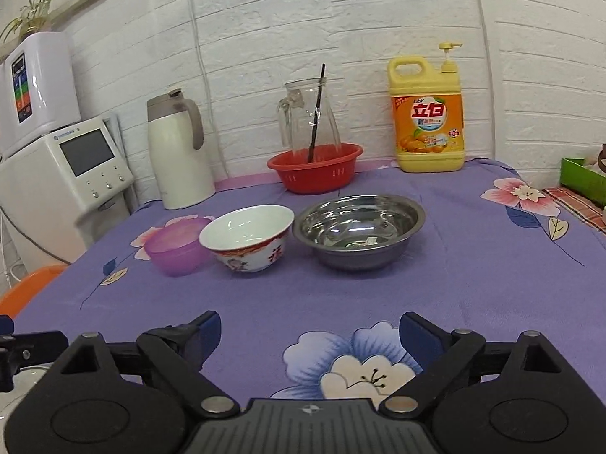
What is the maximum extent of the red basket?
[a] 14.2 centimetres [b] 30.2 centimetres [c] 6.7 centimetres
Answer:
[a]
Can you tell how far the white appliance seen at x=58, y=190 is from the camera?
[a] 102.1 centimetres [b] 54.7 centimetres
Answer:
[b]
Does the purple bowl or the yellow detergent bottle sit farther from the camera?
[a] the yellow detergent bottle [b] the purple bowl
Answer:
[a]
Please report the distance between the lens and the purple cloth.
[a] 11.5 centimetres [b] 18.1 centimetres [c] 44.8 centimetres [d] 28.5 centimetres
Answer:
[d]
